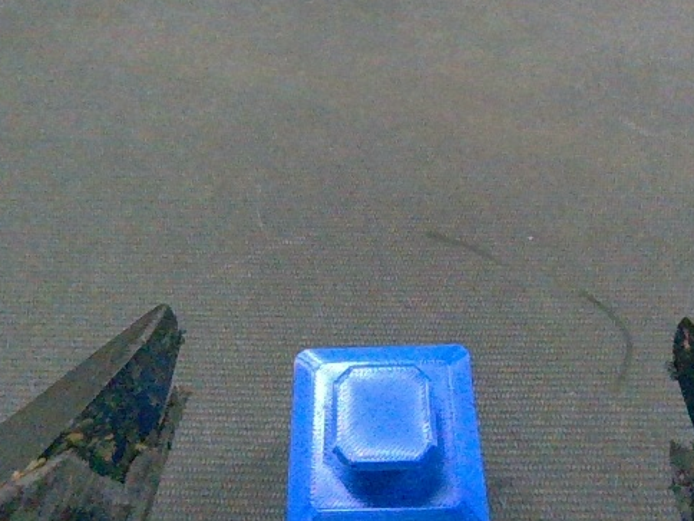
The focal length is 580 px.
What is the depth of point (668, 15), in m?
0.385
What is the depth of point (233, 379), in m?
0.221
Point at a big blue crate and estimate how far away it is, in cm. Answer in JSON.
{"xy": [386, 460], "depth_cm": 11.7}
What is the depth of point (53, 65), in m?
0.351
